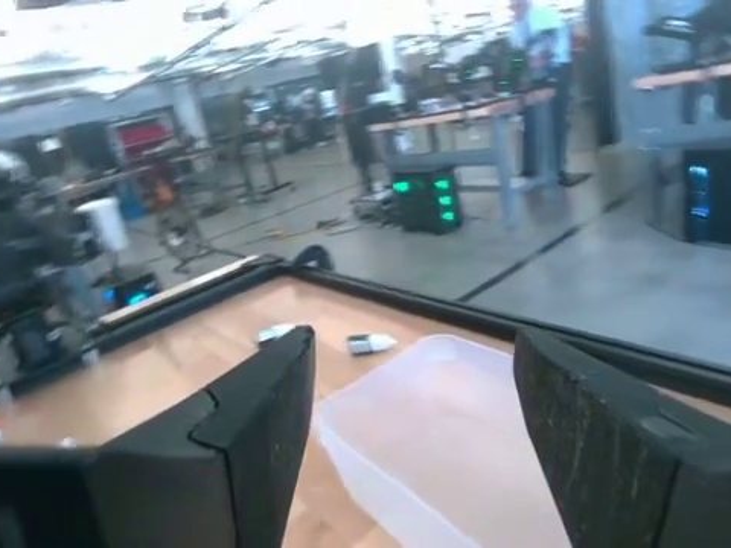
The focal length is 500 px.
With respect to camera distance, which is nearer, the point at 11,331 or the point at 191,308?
the point at 11,331

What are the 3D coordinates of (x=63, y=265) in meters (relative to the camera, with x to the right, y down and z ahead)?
(-0.332, -0.009, 0.535)

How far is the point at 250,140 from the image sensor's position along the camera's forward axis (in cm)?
484.8

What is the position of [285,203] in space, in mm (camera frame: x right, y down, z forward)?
(-813, -720, 4977)

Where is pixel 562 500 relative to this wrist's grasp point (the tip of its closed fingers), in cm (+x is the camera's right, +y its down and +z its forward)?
(2.3, 2.0, -2.7)

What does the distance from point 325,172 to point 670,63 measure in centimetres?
313.3

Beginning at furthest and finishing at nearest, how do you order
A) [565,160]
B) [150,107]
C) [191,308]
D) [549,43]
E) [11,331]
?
[150,107]
[565,160]
[549,43]
[191,308]
[11,331]

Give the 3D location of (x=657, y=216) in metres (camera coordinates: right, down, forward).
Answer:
(1.902, -0.373, 3.160)

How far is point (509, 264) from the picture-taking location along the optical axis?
292.3 cm

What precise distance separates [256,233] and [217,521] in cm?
444.3

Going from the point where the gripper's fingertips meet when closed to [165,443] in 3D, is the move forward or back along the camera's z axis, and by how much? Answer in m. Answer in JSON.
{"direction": "back", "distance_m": 0.052}

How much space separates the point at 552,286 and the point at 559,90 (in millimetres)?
1978

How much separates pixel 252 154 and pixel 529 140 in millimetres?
2640

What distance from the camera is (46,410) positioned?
571mm

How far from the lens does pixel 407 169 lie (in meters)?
3.871

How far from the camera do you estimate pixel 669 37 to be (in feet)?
9.247

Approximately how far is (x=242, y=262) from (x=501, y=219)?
3.171 metres

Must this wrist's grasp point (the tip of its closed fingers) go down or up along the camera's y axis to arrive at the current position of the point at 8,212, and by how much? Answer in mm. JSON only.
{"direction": "up", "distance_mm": 85}

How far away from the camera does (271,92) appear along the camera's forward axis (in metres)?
4.780

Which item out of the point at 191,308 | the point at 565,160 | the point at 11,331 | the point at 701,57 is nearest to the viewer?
the point at 11,331

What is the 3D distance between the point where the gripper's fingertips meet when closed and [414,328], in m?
0.446

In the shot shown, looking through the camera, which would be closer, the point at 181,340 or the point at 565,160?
the point at 181,340

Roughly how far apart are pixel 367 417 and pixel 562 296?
90.06 inches

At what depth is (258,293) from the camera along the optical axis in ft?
2.611

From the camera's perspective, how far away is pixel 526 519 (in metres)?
0.286

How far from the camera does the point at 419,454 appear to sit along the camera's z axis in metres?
0.359

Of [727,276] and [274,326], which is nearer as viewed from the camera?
[274,326]
